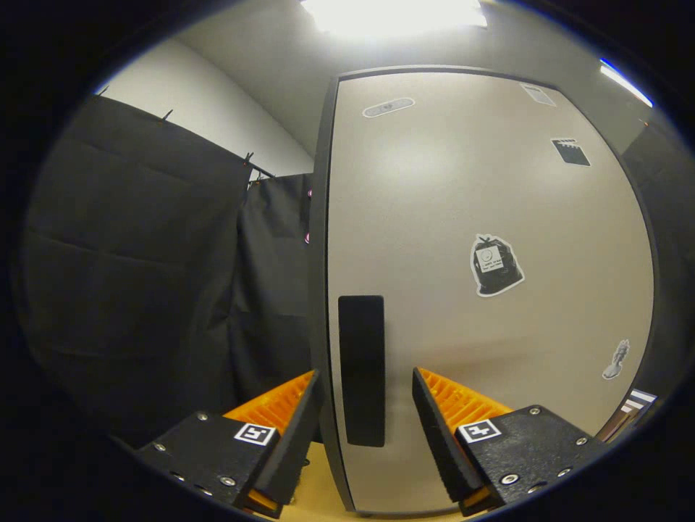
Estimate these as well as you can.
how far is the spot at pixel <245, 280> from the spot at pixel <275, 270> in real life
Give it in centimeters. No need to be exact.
About 15 centimetres

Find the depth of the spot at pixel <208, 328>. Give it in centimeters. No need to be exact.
About 73 centimetres

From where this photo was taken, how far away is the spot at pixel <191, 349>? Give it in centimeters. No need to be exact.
About 63 centimetres

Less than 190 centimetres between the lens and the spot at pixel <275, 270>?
Yes

